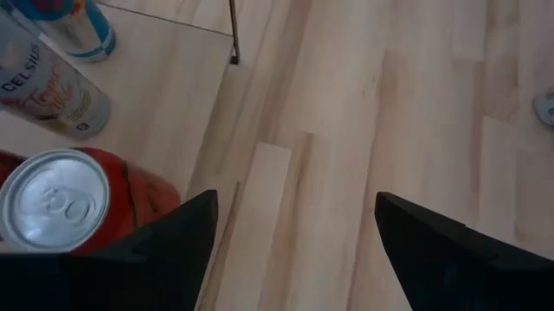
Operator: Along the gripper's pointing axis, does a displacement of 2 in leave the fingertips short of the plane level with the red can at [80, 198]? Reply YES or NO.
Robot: NO.
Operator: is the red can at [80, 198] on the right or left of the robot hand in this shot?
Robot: Left.
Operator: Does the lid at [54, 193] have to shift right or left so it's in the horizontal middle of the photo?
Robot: Right.
